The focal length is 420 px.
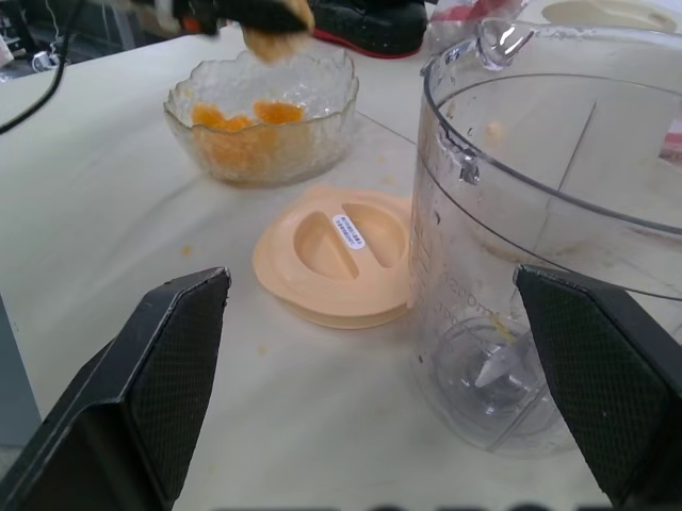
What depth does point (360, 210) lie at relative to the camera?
32.3 cm

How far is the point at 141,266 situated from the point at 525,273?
0.290m

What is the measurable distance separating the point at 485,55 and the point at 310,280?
16.4cm

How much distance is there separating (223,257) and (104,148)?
8.43 inches

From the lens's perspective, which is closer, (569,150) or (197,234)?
(569,150)

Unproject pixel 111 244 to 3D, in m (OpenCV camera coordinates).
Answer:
(-0.179, -0.009, 0.331)

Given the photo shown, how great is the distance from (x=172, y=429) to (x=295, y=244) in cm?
23.1

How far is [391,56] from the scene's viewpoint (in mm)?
591

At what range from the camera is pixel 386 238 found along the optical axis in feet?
1.014

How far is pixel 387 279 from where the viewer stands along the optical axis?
271 mm

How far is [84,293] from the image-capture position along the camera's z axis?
0.296 metres

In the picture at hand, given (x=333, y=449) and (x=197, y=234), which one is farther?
(x=197, y=234)

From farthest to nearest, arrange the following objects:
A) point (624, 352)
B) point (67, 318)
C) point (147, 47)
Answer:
point (147, 47) → point (67, 318) → point (624, 352)

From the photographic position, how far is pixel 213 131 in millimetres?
322

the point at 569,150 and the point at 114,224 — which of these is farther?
the point at 114,224

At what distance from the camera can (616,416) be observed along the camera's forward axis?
6.6 cm

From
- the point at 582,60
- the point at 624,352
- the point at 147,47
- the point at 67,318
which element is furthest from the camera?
the point at 147,47

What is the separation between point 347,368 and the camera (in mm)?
252

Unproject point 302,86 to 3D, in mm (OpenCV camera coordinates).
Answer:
(-35, -176, 434)

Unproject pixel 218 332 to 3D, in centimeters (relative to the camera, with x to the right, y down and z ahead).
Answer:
(-2.5, 1.7, 9.1)

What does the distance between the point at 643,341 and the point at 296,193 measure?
0.329 metres

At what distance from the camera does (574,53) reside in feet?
0.544

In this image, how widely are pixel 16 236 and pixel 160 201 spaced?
0.115 meters
